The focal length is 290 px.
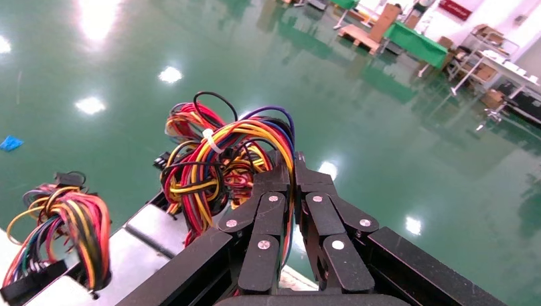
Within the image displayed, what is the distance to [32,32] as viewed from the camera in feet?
5.851

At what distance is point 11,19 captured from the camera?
1803 millimetres

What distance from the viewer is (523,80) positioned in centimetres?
407.1

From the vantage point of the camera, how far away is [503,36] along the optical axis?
174.67 inches

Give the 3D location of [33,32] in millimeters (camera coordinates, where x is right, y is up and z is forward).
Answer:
(-1451, 739, 1787)

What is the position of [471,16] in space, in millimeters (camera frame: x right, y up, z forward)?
(3187, 2164, 4622)

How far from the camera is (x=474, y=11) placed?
4576mm

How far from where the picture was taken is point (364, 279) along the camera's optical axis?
0.076 metres

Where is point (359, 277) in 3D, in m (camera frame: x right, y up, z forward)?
(0.024, -0.033, 0.077)

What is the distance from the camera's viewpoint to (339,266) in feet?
0.265

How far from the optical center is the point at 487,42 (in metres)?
4.498

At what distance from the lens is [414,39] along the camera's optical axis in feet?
13.581
